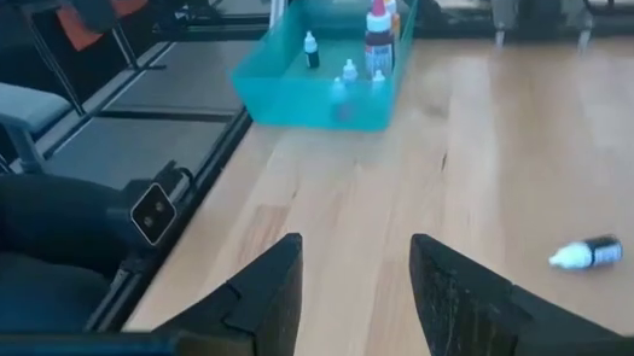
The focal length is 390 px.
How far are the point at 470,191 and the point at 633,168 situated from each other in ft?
0.493

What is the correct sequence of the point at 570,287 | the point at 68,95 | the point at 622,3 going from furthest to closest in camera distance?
the point at 68,95
the point at 622,3
the point at 570,287

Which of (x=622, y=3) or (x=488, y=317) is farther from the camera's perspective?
(x=622, y=3)

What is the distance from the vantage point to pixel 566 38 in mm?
537

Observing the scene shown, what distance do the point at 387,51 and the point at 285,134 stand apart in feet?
0.496

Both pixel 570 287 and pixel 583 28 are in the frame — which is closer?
pixel 570 287

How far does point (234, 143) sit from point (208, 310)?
421 mm

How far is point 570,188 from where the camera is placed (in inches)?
13.47

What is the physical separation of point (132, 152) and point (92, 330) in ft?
5.889

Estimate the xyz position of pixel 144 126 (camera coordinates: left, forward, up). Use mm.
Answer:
(921, 2098, 277)

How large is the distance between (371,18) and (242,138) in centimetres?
20.4

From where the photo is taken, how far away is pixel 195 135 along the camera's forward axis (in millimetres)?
1955

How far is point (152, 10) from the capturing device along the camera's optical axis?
2.271 ft

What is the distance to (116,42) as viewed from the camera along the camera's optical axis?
8.318 feet

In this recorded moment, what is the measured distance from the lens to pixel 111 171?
182.3 cm

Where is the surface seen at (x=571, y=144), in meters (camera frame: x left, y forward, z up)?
(-0.255, 0.385, 0.034)

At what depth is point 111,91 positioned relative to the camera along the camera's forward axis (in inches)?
96.85

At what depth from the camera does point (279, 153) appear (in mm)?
437

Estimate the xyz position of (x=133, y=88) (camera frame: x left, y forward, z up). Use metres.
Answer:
(1.150, 2.469, 0.560)

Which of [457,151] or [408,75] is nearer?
[457,151]

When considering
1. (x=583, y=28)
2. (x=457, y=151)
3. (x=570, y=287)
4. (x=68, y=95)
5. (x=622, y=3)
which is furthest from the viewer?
(x=68, y=95)

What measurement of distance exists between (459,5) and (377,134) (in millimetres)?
325

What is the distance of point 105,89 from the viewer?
8.018 ft
